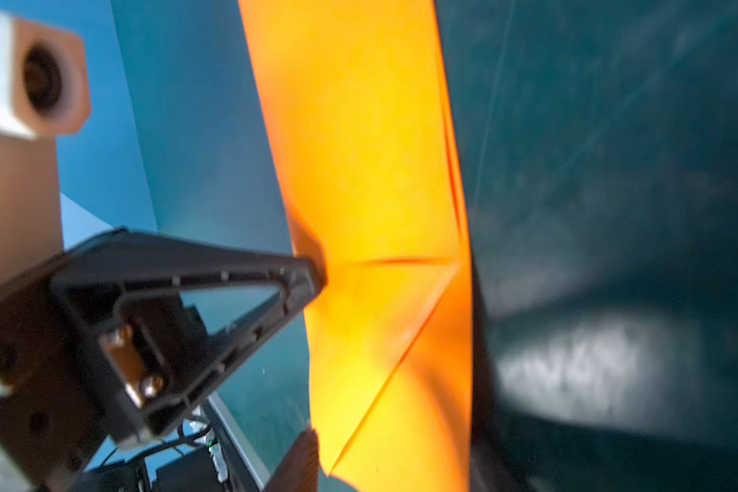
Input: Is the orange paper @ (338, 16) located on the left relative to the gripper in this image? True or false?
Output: true
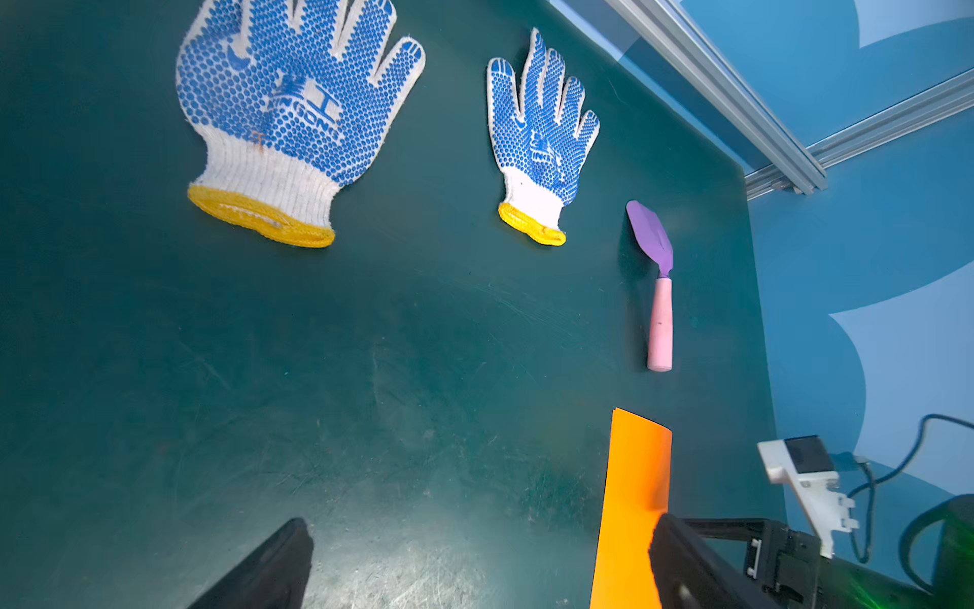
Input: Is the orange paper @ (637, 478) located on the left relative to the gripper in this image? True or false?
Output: false
